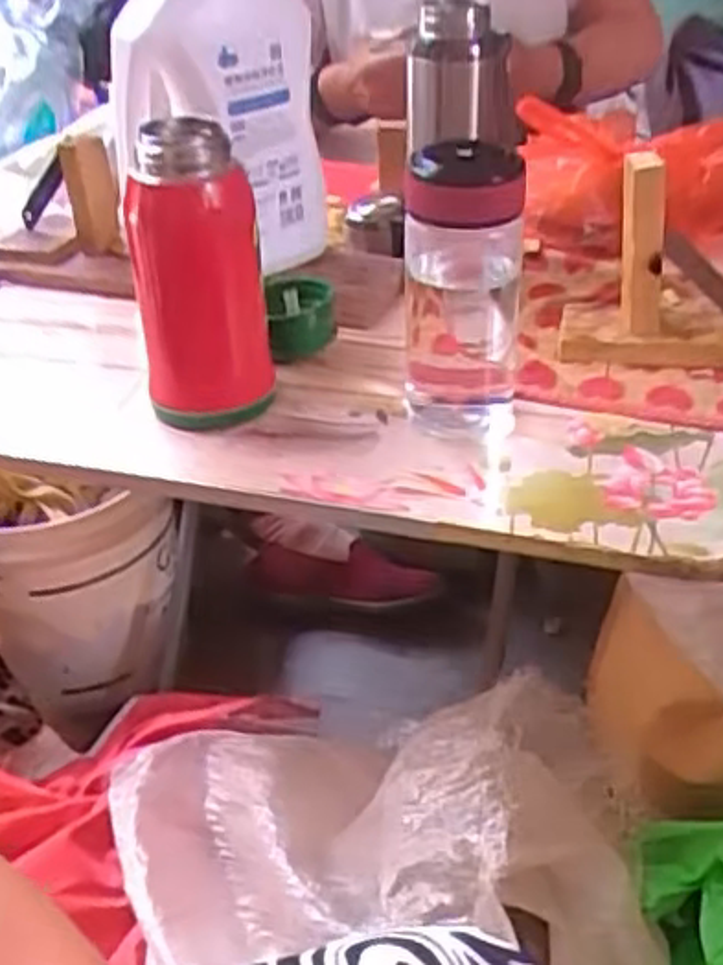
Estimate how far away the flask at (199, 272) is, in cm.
67.9
